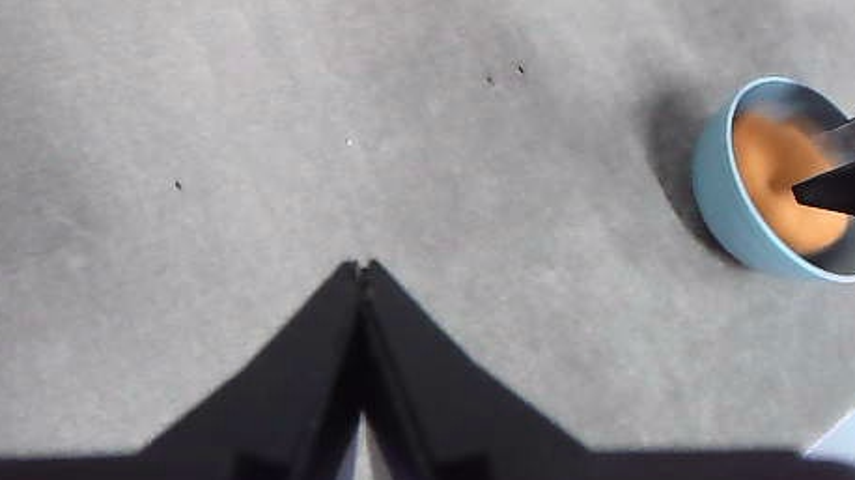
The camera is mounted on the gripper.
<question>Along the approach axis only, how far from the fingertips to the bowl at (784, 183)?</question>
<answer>31.8 centimetres</answer>
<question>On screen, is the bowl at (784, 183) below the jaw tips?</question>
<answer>no</answer>
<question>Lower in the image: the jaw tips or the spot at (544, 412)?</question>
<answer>the spot at (544, 412)</answer>
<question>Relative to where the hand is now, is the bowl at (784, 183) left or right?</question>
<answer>right</answer>
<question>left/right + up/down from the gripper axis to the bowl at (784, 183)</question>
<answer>23.1 centimetres right / 12.5 centimetres down</answer>
